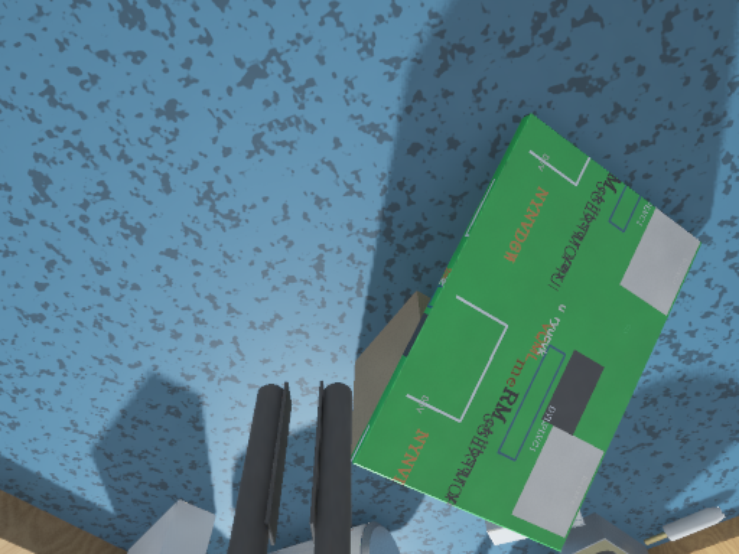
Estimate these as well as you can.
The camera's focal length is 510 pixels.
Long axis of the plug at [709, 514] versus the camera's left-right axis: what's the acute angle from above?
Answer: 43 deg
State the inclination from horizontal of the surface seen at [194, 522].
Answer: 90 deg
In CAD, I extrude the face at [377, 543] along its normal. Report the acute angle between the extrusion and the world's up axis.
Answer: 89 deg
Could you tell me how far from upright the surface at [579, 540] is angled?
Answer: 1 deg
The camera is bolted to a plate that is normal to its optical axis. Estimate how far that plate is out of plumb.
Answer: 57 deg
